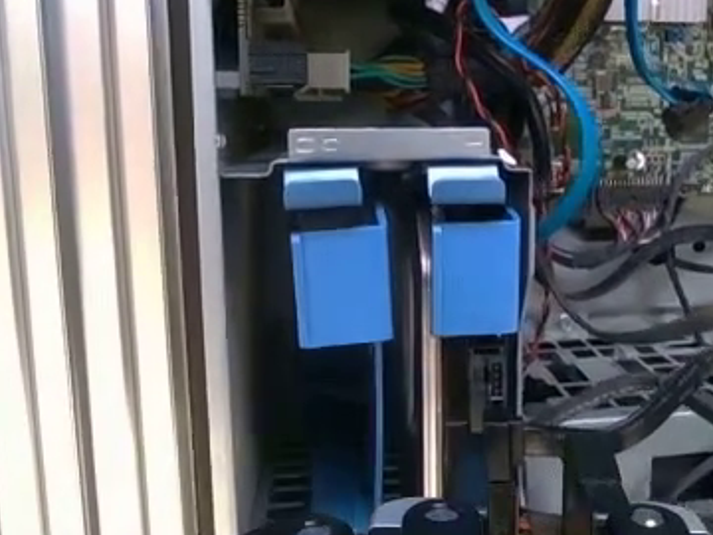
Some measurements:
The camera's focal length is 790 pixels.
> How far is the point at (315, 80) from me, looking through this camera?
Approx. 21.2 centimeters
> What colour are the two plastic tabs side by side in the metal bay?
Blue
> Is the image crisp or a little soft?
A little soft
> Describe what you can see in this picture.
The inside of an open computer case, with two blue plastic drive holders in a metal bay, a ridged metal panel on the left, and cables and a circuit board on the right.
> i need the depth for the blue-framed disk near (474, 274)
Approx. 17.5 centimeters
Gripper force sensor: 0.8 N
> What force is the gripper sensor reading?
The gripper force sensor reads 0.8 N.
